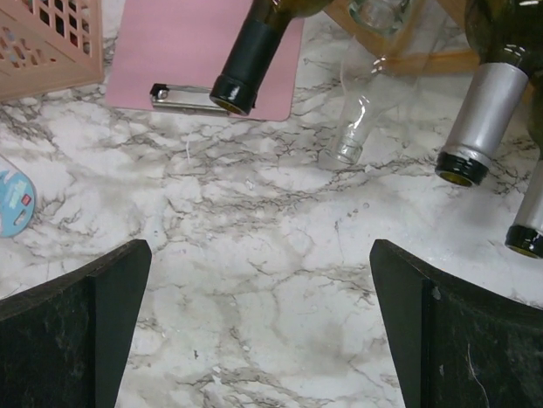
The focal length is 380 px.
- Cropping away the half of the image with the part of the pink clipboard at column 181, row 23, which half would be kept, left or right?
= right
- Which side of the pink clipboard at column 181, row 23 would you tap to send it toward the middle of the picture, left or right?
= left
